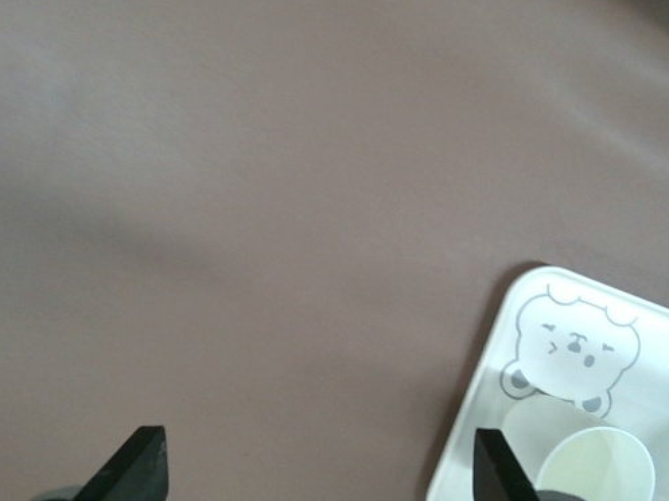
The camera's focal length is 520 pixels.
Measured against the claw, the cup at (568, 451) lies right.
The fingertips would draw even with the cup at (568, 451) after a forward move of 0.150 meters.
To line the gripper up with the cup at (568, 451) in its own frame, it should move 0.143 meters to the right and 0.070 meters down.
